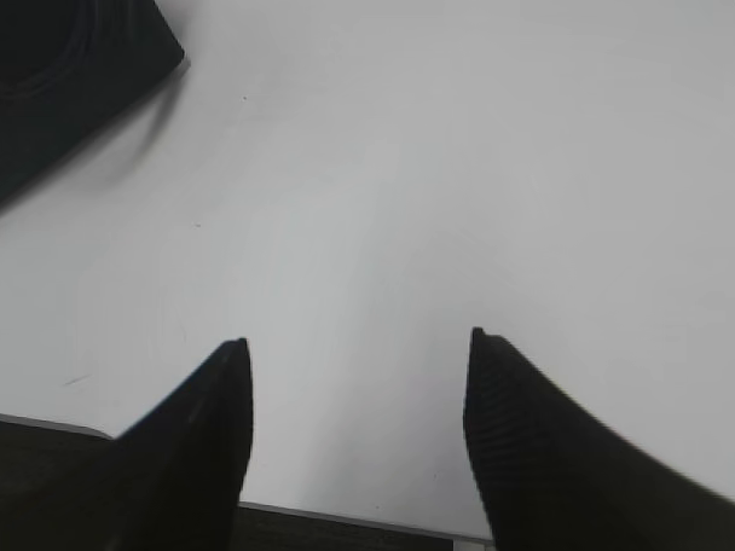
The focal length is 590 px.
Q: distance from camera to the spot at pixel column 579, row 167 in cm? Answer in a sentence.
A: The depth is 43.5 cm.
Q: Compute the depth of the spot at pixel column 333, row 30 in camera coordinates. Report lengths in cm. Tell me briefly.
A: Approximately 52.5 cm.
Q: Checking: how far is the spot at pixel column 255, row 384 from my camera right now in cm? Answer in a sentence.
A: The spot at pixel column 255, row 384 sits about 34.2 cm away.
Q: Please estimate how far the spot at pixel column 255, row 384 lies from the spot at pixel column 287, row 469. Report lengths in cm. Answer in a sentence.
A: The distance is about 5.1 cm.
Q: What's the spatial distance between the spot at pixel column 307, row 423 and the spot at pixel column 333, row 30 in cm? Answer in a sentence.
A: I get 35.8 cm.
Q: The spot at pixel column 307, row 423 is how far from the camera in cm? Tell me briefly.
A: Roughly 33.0 cm.
